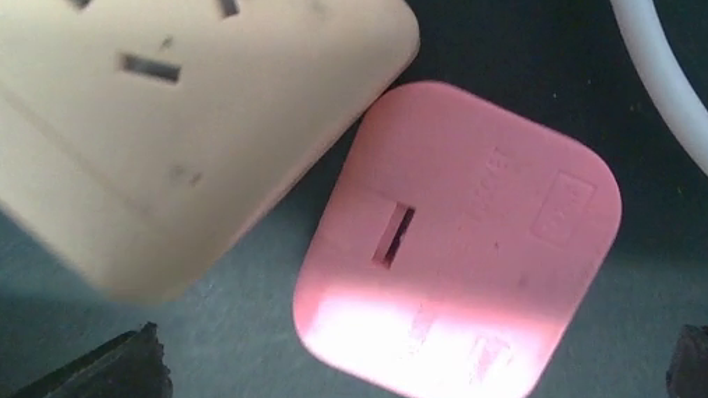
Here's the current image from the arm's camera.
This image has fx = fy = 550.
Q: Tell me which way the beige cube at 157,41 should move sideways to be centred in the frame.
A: right
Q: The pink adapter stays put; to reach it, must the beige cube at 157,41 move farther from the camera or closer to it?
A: farther
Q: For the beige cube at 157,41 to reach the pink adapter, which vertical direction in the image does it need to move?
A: down
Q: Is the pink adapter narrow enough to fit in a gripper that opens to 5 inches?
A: yes
